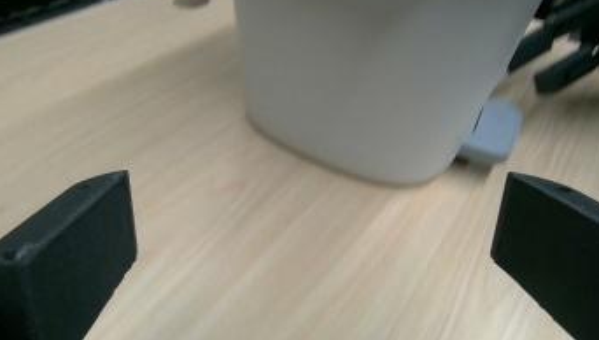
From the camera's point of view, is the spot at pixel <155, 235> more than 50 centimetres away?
nope
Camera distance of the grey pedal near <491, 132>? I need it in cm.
28.0 centimetres
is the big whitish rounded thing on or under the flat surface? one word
on
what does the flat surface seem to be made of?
it looks like light wood or a wood-look laminate.
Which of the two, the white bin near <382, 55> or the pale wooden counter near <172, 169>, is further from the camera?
the pale wooden counter
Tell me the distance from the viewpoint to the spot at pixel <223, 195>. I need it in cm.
26.1 centimetres
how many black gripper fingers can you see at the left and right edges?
there are two black gripper fingers, one on each side.
